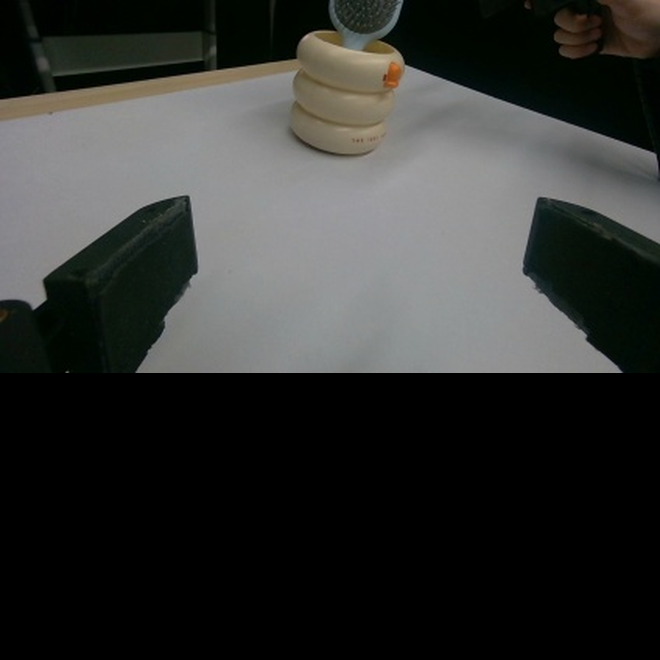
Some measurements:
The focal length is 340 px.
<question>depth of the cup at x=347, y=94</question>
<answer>30.0 centimetres</answer>
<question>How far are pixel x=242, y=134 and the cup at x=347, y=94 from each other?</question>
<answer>11.5 centimetres</answer>
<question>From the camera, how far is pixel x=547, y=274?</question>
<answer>8.6 centimetres</answer>
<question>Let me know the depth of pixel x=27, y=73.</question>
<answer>128.4 centimetres</answer>
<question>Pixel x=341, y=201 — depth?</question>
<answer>27.6 centimetres</answer>
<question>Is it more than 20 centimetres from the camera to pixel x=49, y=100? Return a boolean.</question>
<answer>true</answer>
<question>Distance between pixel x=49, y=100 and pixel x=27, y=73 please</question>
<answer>129.8 centimetres</answer>
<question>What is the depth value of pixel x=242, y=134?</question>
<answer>33.9 centimetres</answer>
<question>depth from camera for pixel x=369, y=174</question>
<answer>31.8 centimetres</answer>
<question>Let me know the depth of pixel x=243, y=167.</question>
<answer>29.1 centimetres</answer>
